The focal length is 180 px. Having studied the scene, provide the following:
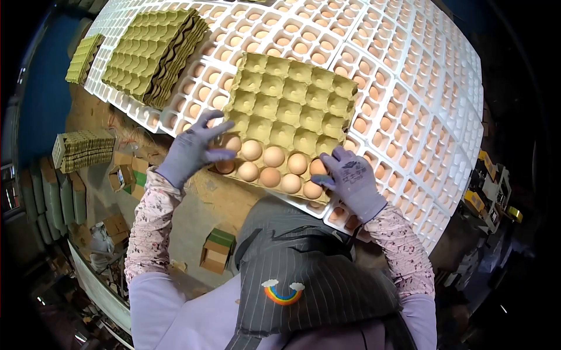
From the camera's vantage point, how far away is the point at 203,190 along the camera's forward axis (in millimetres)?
1390

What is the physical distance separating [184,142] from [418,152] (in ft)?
2.043

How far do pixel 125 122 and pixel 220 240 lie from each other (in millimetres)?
1614

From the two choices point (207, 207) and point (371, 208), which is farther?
point (207, 207)

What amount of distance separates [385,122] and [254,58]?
16.18 inches

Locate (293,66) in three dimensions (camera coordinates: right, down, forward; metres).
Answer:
(0.046, -0.240, 0.353)

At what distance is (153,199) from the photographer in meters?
0.255

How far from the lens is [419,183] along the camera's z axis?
0.442 meters

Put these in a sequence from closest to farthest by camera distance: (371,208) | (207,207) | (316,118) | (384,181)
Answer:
(371,208) → (316,118) → (384,181) → (207,207)

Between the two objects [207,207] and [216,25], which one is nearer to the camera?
[216,25]

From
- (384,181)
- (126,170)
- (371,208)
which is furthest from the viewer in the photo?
(126,170)

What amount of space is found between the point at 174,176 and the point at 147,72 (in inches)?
11.19

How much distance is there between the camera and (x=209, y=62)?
42.1 cm

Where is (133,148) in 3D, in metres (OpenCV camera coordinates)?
(-1.418, -0.247, 1.404)

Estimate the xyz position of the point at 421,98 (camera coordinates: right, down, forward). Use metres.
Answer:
(0.471, -0.235, 0.386)

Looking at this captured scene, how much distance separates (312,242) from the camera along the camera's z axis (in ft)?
1.186

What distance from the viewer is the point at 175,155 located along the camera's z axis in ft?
0.918

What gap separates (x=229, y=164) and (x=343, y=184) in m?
0.232

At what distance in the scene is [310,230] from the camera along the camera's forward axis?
39.4cm

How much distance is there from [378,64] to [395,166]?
0.305 metres

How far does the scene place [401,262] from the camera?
24.4cm

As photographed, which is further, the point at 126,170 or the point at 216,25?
the point at 126,170

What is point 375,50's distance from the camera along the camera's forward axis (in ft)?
1.287
